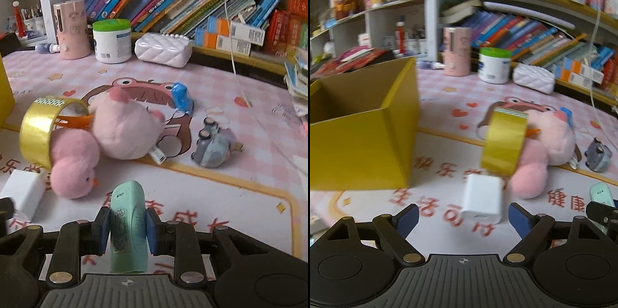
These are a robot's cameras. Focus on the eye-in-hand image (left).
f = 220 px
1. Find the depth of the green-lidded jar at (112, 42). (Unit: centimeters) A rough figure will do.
Maybe 47 centimeters.
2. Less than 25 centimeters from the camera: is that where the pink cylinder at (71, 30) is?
Nope.
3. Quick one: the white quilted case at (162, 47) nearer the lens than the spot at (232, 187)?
Nope.
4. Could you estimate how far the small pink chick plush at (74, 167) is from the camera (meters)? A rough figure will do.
0.21 meters from the camera.
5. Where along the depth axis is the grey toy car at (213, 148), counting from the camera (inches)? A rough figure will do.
It's 10 inches away.
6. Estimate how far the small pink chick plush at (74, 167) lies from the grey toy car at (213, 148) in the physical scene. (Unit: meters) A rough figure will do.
Roughly 0.16 meters.
